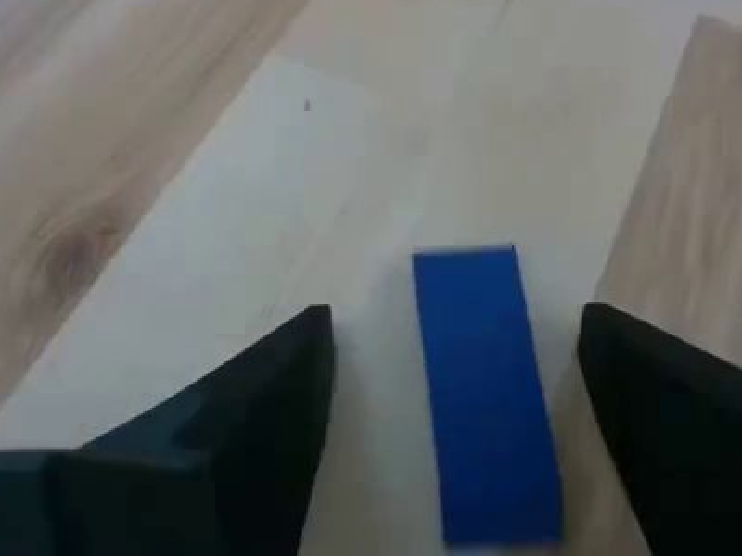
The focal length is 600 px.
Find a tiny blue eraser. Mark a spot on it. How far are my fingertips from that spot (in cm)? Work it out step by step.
Where the fingertips would meet: pixel (454, 333), depth ≈ 11.0 cm
Tiny blue eraser: pixel (494, 442), depth ≈ 8.8 cm
Ahead = object depth − fingertip depth = 8.8 − 11.0 = -2.2 cm
Right of the fingertips ≈ 0.4 cm
Down from the fingertips ≈ 1.2 cm
Distance = √(ahead² + right² + down²) = √((-2.2)² + 0.4² + 1.2²) = 2.5 cm
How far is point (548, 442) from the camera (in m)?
0.087
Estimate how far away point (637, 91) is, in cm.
11.3
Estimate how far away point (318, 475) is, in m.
0.088
